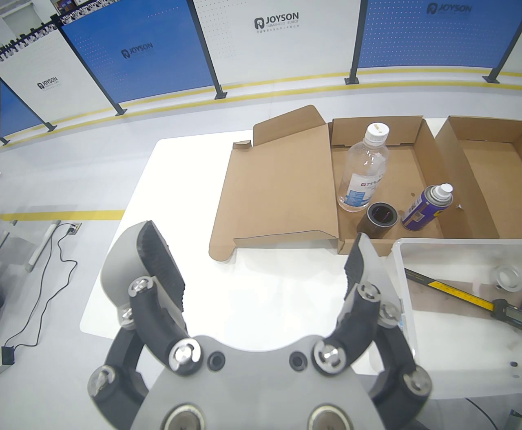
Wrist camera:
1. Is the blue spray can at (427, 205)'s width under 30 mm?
no
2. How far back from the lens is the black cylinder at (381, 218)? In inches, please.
13.7 in
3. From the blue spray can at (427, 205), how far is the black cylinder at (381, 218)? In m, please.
0.071 m
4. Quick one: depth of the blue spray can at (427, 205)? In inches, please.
12.2 in
